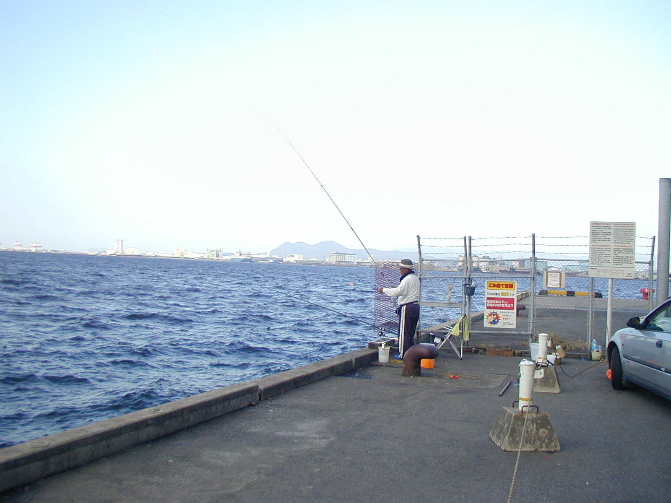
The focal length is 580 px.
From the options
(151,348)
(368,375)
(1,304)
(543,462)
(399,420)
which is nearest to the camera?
(543,462)

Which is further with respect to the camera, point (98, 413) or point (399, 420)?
point (98, 413)

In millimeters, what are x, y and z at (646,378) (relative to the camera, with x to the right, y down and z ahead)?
(3948, 1614, 7355)

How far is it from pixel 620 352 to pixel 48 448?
7.36 meters

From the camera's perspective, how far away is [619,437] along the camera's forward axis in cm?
607

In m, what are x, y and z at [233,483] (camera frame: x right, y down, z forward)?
(-0.80, 1.84, 4.59)

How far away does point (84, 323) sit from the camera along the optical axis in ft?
75.4

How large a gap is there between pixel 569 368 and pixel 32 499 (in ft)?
29.4

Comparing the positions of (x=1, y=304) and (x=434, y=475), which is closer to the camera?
(x=434, y=475)

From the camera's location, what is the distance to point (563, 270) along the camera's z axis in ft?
37.7

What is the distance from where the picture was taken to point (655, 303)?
12.6 meters

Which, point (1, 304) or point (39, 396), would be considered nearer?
point (39, 396)

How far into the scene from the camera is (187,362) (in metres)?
15.9

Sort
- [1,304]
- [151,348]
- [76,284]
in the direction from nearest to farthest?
[151,348]
[1,304]
[76,284]

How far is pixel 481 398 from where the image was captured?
25.7 ft

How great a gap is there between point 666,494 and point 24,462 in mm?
4894

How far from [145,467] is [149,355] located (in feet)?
41.3

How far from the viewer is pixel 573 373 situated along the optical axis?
9.94m

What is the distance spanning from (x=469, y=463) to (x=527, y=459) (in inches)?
22.3

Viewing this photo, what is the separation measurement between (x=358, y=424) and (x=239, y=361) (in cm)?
1046

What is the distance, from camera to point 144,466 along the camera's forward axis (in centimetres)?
491

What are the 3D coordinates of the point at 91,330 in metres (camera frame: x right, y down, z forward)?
(-8.95, 2.91, 21.27)

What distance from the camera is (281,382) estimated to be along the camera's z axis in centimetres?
766
